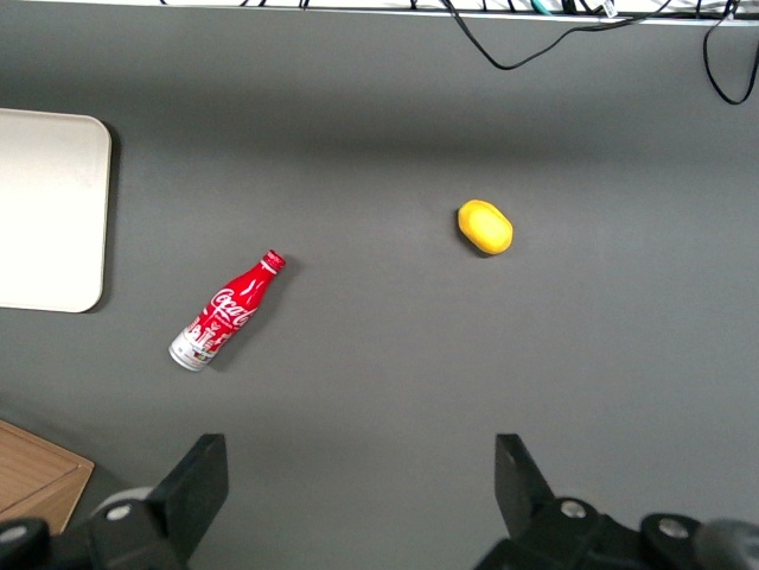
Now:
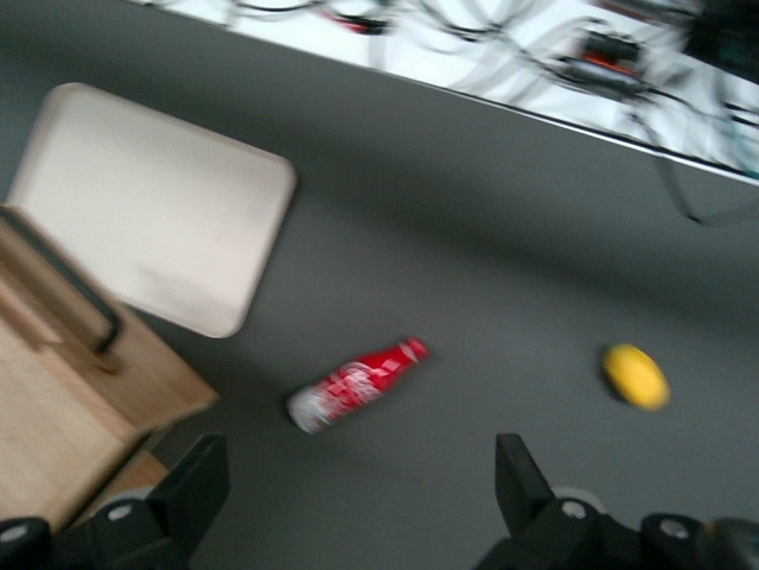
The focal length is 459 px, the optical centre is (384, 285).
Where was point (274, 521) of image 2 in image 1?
hidden
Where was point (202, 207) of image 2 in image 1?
[28, 186]
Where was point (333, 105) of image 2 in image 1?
[130, 49]
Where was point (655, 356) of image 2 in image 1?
[501, 204]
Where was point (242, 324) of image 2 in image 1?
[105, 289]
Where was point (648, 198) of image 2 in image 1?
[455, 60]
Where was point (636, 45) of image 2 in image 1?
out of view
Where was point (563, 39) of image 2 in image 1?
out of view
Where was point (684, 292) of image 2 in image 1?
[512, 139]
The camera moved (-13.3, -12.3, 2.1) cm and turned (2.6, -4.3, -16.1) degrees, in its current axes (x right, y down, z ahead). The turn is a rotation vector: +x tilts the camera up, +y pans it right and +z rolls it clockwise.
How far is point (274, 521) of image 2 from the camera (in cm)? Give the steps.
In image 1: hidden, so can't triangulate
Depth ~ 63.4 cm
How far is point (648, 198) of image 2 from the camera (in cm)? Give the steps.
In image 1: (455, 60)
Lens distortion: small
With the camera's turn undone = (455, 60) rotated by (-2.6, 4.3, 16.1) degrees = (546, 114)
Disparity in x = 546 - 648 = -102 px
Pixels from centre = 546 - 384 = 162 px
Depth = (focal length * move right - pixels from centre * move ahead) / disparity = (459 * (-13.3) - 162 * 2.1) / (-102) = (-6104.7 - 340.2) / (-102) = -6444.9 / (-102) = 63.2 cm
